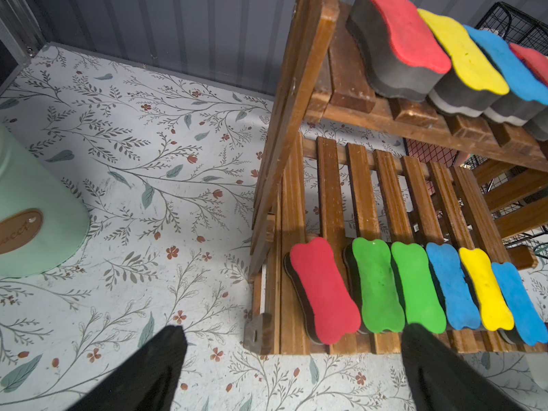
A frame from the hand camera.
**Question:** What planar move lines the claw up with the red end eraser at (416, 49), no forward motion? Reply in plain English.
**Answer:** Shift it 2.6 inches right and 4.0 inches up.

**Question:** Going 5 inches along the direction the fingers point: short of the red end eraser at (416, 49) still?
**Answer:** Nope.

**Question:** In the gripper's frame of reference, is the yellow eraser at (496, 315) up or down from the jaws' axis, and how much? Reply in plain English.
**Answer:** You'd move 3.3 inches down.

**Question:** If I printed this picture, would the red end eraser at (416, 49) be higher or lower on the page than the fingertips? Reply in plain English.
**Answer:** The red end eraser at (416, 49) is higher in the picture.

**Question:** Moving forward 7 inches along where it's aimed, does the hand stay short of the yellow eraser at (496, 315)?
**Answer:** Nope.

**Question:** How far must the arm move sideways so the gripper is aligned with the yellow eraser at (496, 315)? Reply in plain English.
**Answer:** About 7.1 inches right.

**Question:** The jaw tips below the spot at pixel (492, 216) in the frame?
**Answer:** Yep.

